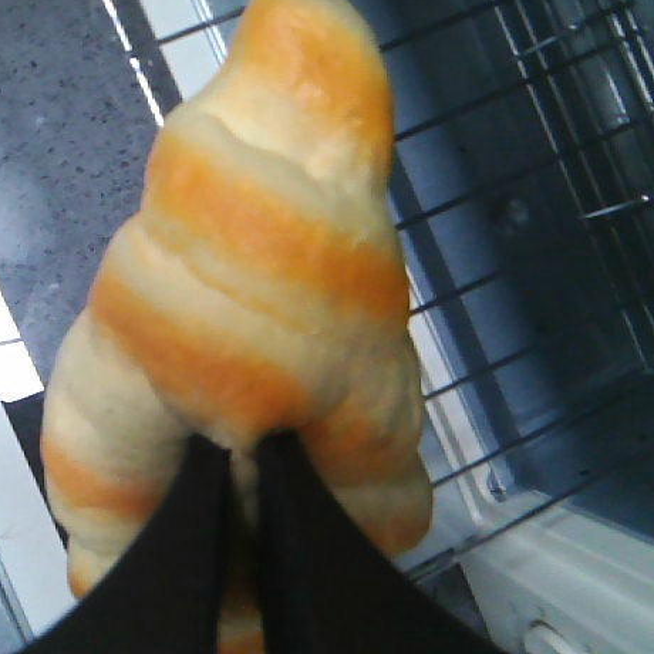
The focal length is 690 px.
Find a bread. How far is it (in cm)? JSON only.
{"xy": [246, 313], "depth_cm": 10.5}
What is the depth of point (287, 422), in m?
0.11
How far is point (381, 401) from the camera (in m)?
0.12
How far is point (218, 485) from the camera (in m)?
0.09
